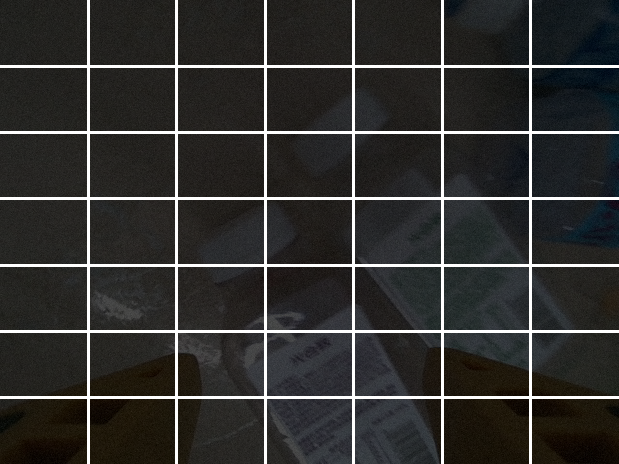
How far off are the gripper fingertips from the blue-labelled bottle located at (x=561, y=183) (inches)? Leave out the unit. 5.3
